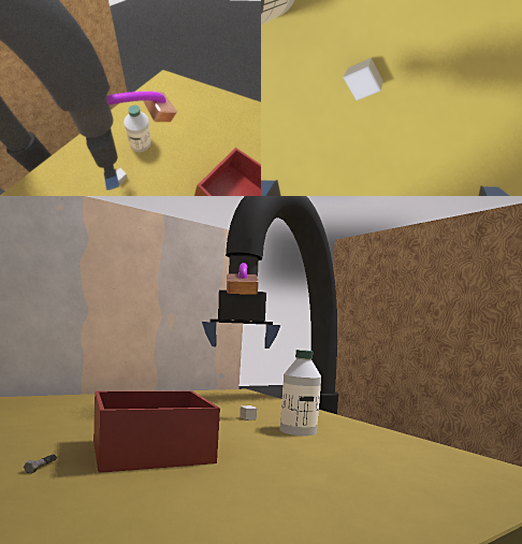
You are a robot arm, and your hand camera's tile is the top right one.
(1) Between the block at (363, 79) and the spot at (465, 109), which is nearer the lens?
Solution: I'd say the block at (363, 79).
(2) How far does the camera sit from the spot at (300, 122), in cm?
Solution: 28.0 cm.
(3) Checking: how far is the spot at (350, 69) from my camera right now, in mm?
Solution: Roughly 241 mm.
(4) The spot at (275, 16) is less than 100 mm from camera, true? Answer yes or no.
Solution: No.
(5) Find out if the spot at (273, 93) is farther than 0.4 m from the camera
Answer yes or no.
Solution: No.
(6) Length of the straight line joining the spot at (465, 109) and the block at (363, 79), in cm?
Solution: approx 10.4 cm
